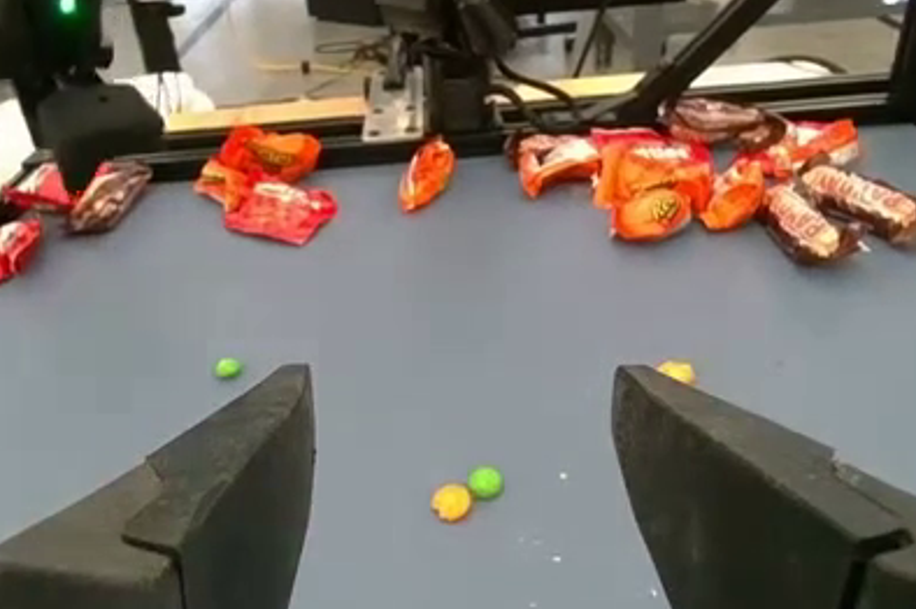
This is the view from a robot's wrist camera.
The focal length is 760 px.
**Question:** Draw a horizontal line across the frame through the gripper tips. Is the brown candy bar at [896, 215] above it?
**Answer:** Yes.

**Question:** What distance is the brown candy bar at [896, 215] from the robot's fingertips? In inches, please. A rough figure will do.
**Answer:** Estimated at 17 in.

